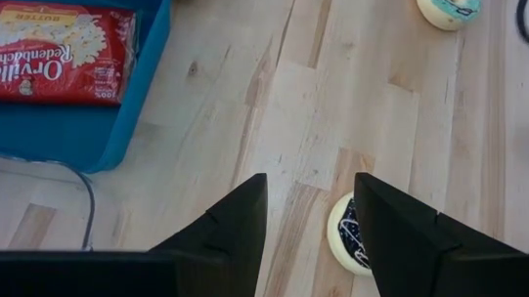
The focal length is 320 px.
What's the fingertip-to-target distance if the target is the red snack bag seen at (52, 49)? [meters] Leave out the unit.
0.289

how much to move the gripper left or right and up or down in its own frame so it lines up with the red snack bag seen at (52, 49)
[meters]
left 0.217; up 0.027

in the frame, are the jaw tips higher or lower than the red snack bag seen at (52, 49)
lower

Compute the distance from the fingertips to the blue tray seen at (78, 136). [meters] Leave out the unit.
0.272

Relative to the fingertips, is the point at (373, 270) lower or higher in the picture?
lower

